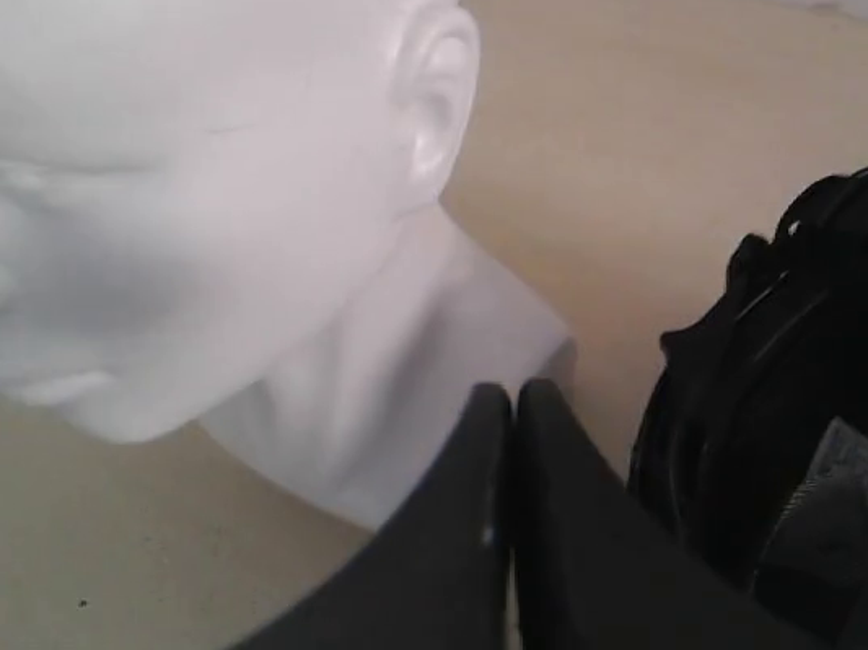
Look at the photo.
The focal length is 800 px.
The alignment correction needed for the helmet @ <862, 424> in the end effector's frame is 14.1 cm to the right and 11.6 cm down.
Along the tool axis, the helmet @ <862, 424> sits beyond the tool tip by 17.2 cm.
